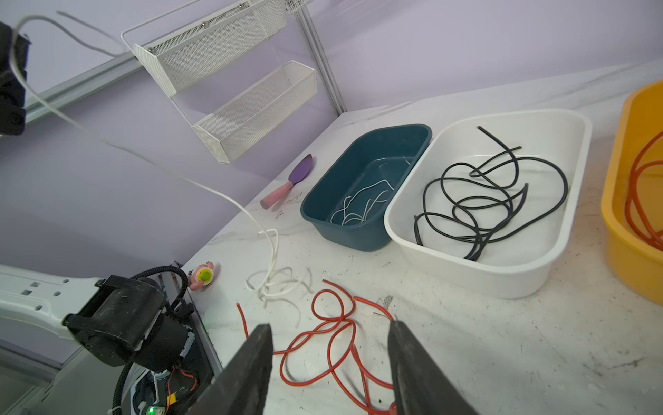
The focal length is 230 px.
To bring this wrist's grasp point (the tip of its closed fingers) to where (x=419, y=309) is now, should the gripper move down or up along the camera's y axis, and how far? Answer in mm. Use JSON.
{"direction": "down", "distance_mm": 62}

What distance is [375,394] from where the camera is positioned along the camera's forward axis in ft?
0.73

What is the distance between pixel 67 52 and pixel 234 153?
0.34m

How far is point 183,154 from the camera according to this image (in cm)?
59.7

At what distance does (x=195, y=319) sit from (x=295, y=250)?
8.07 inches

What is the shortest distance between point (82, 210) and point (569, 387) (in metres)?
0.78

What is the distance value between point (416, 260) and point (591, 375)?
144 mm

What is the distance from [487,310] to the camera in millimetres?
229

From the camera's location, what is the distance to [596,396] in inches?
6.45

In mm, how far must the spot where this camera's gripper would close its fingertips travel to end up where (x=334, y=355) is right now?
204

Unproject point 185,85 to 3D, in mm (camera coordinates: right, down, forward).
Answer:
(-294, -222, 482)

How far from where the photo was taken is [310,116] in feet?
2.72

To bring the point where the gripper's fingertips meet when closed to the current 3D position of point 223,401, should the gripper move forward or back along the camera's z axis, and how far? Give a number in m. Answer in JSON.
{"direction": "back", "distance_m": 0.035}

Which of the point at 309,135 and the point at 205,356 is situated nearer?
the point at 205,356

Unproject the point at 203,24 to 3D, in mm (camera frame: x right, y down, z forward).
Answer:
(-301, -400, 563)

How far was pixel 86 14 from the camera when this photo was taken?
452 millimetres

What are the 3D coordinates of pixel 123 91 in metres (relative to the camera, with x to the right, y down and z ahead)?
(-0.444, -0.223, 0.507)

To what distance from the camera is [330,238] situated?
1.235 feet

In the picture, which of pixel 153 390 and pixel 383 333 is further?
pixel 153 390

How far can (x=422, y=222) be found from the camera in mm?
334

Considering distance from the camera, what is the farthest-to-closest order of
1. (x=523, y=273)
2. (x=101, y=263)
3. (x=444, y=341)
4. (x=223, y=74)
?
(x=223, y=74) → (x=101, y=263) → (x=444, y=341) → (x=523, y=273)

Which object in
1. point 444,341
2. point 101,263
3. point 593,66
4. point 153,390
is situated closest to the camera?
point 444,341

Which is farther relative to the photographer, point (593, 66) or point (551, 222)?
point (593, 66)

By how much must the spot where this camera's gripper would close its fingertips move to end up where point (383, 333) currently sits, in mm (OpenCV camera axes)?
(62, 86, 163)

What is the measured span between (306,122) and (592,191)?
0.71 meters

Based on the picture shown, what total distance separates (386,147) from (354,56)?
0.41 metres

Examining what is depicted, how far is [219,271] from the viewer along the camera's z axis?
493mm
